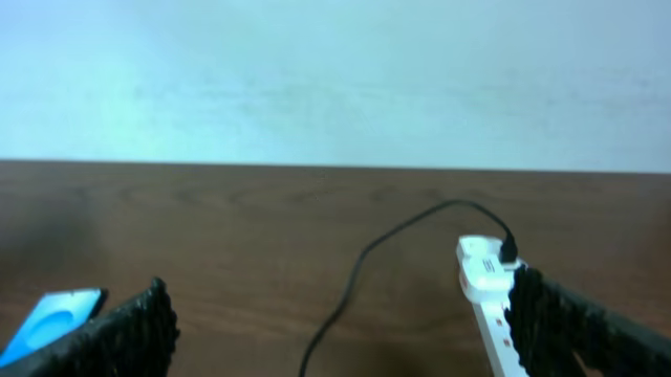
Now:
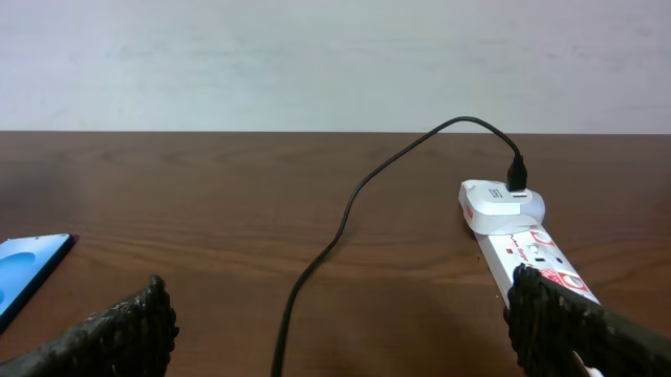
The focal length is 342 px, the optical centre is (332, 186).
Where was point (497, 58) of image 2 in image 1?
[498, 103]
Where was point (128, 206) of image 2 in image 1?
[149, 255]
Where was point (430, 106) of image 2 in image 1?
[432, 145]
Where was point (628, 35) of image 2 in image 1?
[624, 85]
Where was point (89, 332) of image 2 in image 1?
on the gripper
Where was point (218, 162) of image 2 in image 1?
[230, 204]
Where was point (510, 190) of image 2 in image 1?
[502, 261]
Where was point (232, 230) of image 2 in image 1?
[247, 286]
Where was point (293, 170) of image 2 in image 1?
[301, 214]
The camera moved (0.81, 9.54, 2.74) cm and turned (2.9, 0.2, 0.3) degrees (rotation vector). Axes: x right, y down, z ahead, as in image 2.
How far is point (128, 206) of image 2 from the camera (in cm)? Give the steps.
Same point in image 1: (149, 255)
Lens distortion: small
Without the rotation = (149, 255) rotated by (-2.9, -0.2, -0.3) degrees = (146, 274)
Parallax in y = 274 − 206 = 68 px
Pixels from centre = 274 − 186 = 88 px
Depth = (focal length × move down − pixels from centre × move ahead) ÷ parallax = (342 × 9.54 − 88 × 2.74) ÷ 68 = (3262.68 − 241.12) ÷ 68 = 3021.56 ÷ 68 = 44.4 cm
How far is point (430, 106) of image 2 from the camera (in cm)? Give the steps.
Same point in image 1: (432, 145)
Lens distortion: small
Without the rotation = (432, 145) rotated by (-2.9, -0.2, -0.3) degrees = (430, 162)
Parallax in y = 162 − 106 = 56 px
Pixels from centre = 162 − 186 = -24 px
Depth = (focal length × move down − pixels from centre × move ahead) ÷ parallax = (342 × 9.54 − (-24) × 2.74) ÷ 56 = (3262.68 − (-65.76)) ÷ 56 = 3328.44 ÷ 56 = 59.4 cm
